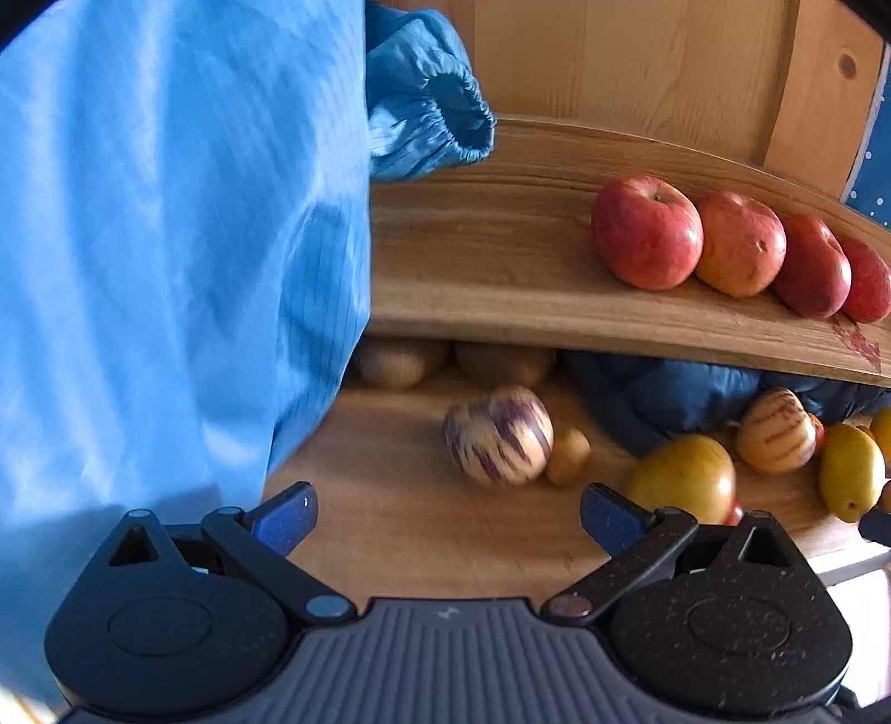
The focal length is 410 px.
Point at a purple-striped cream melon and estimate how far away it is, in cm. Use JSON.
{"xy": [498, 437], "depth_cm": 19.1}
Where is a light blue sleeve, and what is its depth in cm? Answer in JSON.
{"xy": [167, 250], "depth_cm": 11.1}
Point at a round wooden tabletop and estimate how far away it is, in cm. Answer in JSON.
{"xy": [401, 518], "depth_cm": 20.4}
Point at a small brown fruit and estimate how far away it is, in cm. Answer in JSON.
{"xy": [567, 458], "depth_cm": 20.6}
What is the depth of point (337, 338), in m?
0.21
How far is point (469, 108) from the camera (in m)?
0.18
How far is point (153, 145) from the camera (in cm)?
8.7
